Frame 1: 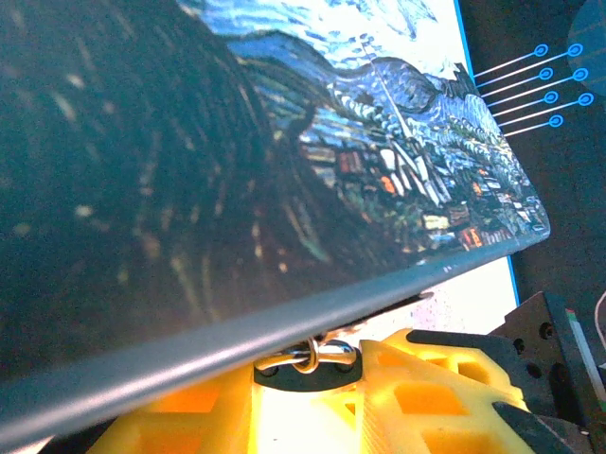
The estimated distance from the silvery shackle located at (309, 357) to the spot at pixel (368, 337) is 16 centimeters.
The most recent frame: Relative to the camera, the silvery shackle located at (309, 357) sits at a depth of 9 centimeters.
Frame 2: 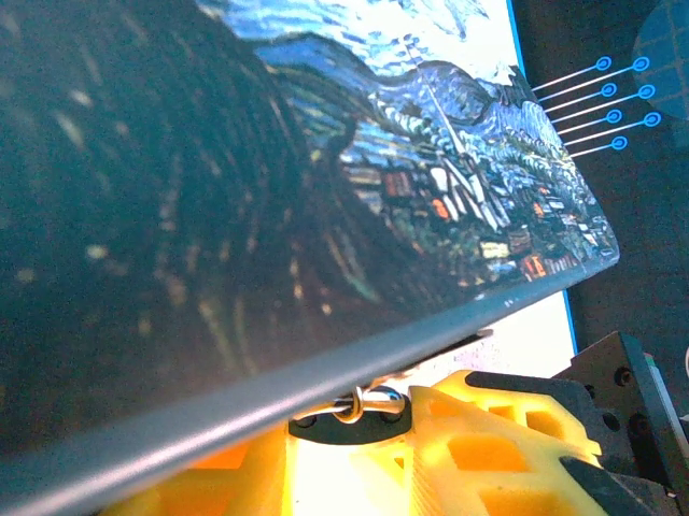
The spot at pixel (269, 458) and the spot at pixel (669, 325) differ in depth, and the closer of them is the spot at pixel (269, 458).
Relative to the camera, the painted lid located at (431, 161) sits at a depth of 7 centimeters.
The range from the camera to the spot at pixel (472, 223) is 7 centimeters.
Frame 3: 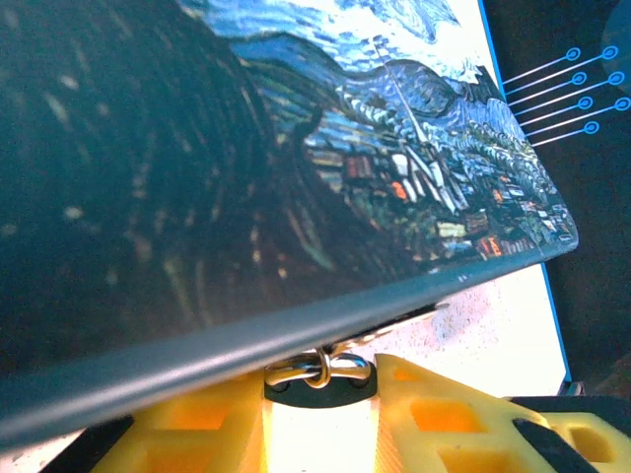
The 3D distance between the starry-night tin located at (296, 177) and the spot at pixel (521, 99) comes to 67 centimeters.
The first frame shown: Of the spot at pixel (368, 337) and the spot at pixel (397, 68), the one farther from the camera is the spot at pixel (368, 337).
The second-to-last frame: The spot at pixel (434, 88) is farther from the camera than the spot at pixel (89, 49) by 4 centimeters.
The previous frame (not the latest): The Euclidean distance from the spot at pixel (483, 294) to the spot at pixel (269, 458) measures 4 centimeters.
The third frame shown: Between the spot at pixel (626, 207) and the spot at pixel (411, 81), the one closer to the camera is the spot at pixel (411, 81).
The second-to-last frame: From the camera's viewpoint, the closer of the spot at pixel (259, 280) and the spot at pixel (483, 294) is the spot at pixel (259, 280).
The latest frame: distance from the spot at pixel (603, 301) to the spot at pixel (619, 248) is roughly 8 centimeters
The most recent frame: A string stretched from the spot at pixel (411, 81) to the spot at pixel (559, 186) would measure 61 centimeters.
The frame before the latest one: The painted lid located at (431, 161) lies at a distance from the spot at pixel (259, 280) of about 4 centimeters.
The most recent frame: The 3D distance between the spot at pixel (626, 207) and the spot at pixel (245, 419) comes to 64 centimeters.
